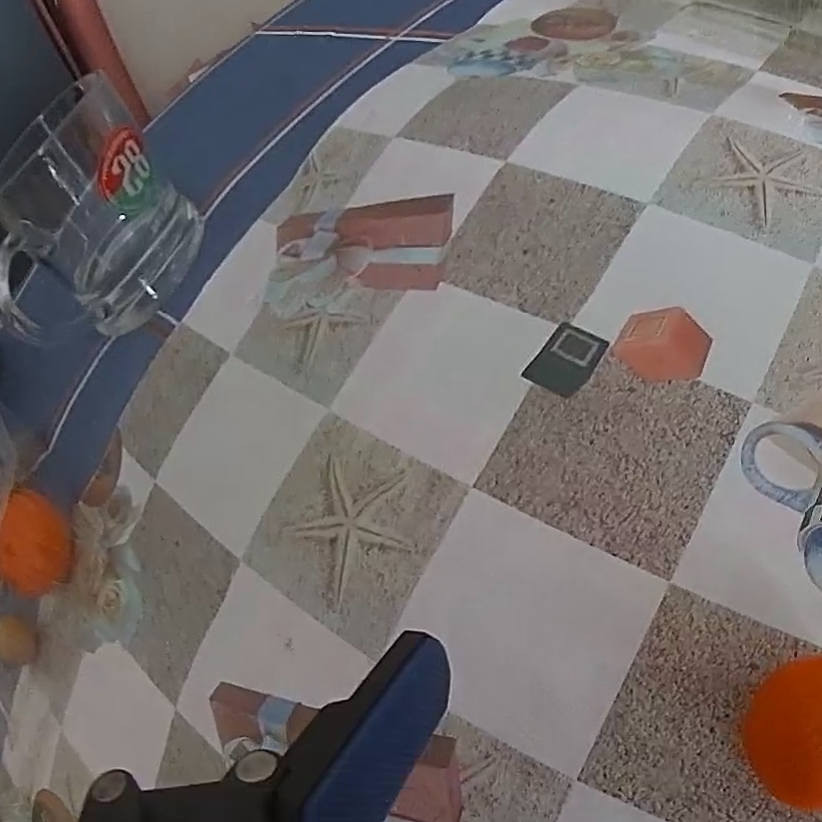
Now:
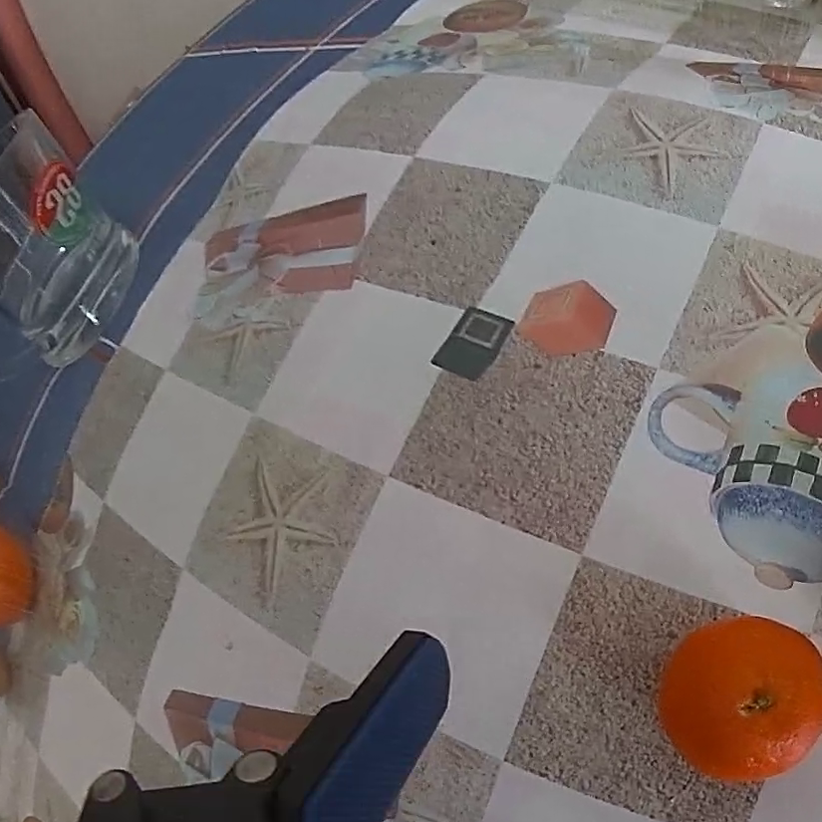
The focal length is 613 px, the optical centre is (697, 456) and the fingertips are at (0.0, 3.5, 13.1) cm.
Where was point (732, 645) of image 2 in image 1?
[818, 680]
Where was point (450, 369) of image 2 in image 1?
[542, 384]
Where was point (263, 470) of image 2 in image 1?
[335, 468]
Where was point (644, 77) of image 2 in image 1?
[739, 104]
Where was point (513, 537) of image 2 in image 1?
[601, 559]
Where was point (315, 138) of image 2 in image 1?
[399, 132]
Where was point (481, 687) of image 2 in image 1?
[558, 707]
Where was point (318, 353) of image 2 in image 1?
[399, 352]
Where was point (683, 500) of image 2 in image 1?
[771, 535]
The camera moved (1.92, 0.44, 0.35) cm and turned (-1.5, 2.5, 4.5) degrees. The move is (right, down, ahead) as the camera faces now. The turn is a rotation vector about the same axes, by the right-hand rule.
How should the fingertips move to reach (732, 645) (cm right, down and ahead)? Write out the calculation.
Match in image 1: (818, 680)
Lens distortion: too large to triangulate
Depth by eye ≈ 12.8 cm
Right of the camera ≈ 0.8 cm
Down from the camera ≈ 4.1 cm
From the fingertips = (right, down, depth) - fingertips = (0.8, 4.1, 12.8) - (0.0, 3.5, 13.1) = (0.8, 0.6, -0.3) cm
If I closed now, would that point be between the fingertips? yes
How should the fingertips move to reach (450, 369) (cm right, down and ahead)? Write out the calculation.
Match in image 1: (542, 384)
Lens distortion: too large to triangulate
Depth by eye ≈ 18.1 cm
Right of the camera ≈ -7.8 cm
Down from the camera ≈ -2.8 cm
From the fingertips = (right, down, depth) - fingertips = (-7.8, -2.8, 18.1) - (0.0, 3.5, 13.1) = (-7.8, -6.3, 5.0) cm
If I closed now, would that point be between the fingertips? no
